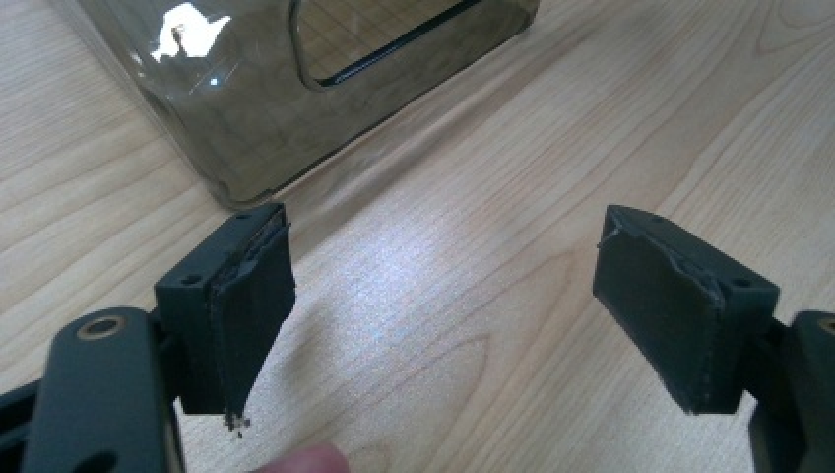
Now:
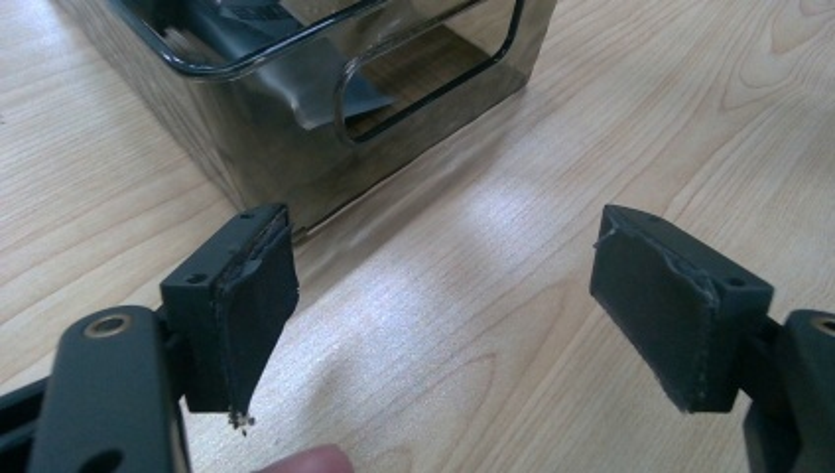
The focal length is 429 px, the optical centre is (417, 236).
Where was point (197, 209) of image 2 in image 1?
[148, 170]
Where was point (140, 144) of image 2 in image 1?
[82, 95]
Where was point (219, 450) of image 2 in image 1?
hidden
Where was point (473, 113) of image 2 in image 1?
[469, 56]
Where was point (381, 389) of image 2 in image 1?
[355, 377]
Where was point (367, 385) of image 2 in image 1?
[339, 372]
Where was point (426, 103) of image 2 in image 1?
[410, 40]
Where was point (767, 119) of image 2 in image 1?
[810, 62]
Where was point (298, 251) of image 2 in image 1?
hidden
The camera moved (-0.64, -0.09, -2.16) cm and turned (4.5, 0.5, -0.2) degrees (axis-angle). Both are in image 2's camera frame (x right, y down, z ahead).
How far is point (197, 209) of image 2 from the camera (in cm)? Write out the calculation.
Match in image 1: (148, 170)
Lens distortion: small
With the camera's turn undone = (148, 170) rotated by (-4.5, -0.5, 0.2) degrees = (145, 203)
Parallax in x = 145 - 197 = -52 px
Pixels from centre = 145 - 417 = -272 px
Depth = (focal length * move right - pixels from centre * move ahead) / parallax = (429 * (-0.64) - (-272) * (-2.16)) / (-52) = (-274.56 - 587.52) / (-52) = -862.08 / (-52) = 16.6 cm
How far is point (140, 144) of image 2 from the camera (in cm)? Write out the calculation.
Match in image 1: (82, 95)
Lens distortion: small
With the camera's turn undone = (82, 95) rotated by (-4.5, -0.5, 0.2) degrees = (84, 130)
Parallax in x = 84 - 140 = -56 px
Pixels from centre = 84 - 417 = -333 px
Depth = (focal length * move right - pixels from centre * move ahead) / parallax = (429 * (-0.64) - (-333) * (-2.16)) / (-56) = (-274.56 - 719.28) / (-56) = -993.84 / (-56) = 17.7 cm
